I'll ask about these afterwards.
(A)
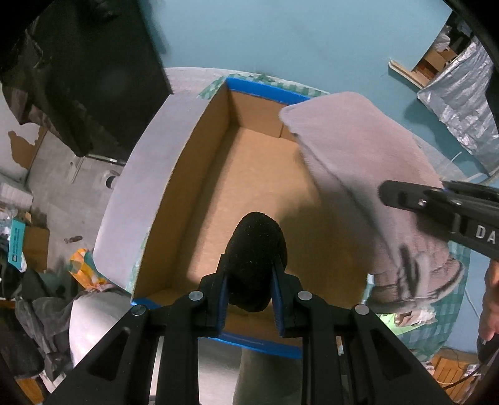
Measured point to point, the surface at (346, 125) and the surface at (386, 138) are 1.5 inches apart.
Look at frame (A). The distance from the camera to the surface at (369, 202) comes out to 4.8 inches.
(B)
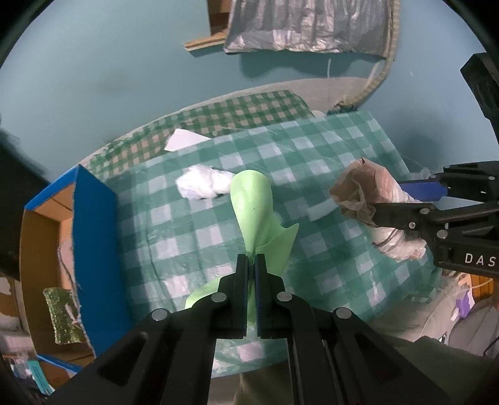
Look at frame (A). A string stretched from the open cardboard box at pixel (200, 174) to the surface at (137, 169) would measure 5.5 inches.
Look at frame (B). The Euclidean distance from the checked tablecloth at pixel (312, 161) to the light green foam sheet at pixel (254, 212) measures 9.0 inches.
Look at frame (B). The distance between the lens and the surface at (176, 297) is 9.7 inches.
